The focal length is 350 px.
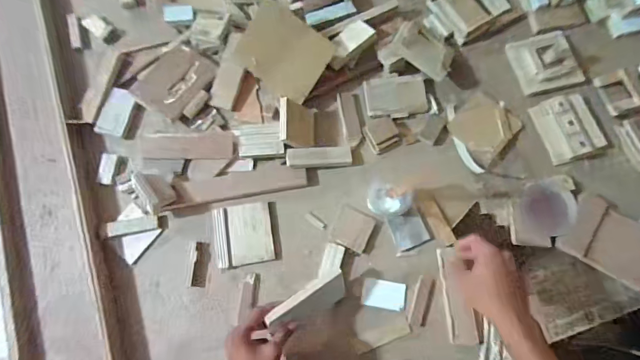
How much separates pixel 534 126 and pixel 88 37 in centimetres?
94.4

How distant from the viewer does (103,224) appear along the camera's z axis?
0.632 metres

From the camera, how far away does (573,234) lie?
0.624 meters

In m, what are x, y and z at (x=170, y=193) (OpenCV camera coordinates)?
(-0.271, 0.025, 0.632)

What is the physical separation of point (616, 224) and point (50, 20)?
118.3 centimetres

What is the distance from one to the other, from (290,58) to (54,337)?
2.143 ft

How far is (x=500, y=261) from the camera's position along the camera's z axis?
0.477 m

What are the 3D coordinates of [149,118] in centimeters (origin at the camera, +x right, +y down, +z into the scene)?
(-34.2, -12.4, 70.1)

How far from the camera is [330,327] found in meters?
0.618

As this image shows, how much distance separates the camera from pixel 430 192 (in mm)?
668

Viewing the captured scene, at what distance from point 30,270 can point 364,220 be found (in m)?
0.602

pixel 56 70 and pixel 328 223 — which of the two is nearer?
pixel 328 223

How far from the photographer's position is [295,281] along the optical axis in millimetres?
632

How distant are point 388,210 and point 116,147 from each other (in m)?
0.538

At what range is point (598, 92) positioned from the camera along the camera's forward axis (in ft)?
2.276

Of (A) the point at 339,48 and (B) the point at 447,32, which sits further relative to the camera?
(B) the point at 447,32

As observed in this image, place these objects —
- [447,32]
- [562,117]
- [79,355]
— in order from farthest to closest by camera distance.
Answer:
[447,32] > [562,117] > [79,355]

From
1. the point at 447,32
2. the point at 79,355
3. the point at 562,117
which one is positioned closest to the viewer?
the point at 79,355

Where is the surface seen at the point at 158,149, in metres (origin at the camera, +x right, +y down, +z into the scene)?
(-0.320, -0.061, 0.693)

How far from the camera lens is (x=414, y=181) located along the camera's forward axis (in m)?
0.673

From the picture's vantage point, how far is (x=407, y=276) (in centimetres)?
62.0

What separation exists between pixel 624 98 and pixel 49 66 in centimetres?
114.6
